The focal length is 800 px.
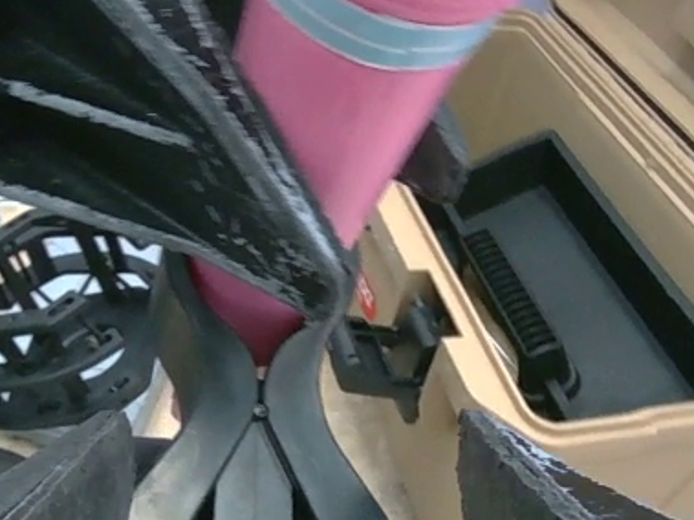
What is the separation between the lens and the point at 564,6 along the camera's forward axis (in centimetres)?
72.2

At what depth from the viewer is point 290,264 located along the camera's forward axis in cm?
13.6

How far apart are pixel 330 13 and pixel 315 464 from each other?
8.9 centimetres

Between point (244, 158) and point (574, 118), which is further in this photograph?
point (574, 118)

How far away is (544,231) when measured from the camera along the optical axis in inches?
25.97

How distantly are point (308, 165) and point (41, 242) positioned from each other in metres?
0.248

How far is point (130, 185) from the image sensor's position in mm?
144

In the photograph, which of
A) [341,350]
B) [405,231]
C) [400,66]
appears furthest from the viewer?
[405,231]

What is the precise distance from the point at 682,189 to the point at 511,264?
0.124m

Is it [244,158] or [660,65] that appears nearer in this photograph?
[244,158]

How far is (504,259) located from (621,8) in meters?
0.257

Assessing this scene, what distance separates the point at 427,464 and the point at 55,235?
25.5 cm

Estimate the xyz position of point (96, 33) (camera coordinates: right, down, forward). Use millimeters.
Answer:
(-39, -35, 123)

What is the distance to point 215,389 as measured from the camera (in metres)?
0.159

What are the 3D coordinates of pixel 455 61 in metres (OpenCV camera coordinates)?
(0.015, -0.028, 0.118)

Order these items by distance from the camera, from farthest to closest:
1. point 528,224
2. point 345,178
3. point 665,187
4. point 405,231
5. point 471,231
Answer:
point 528,224, point 471,231, point 665,187, point 405,231, point 345,178

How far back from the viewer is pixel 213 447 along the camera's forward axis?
15.3 centimetres

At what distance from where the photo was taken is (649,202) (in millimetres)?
586

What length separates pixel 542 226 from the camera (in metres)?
0.663

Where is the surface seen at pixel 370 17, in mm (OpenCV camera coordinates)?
(3, -31, 106)

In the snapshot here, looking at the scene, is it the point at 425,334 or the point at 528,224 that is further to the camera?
the point at 528,224

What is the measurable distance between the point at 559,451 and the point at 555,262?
11.42 inches

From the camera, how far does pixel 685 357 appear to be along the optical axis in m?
0.537
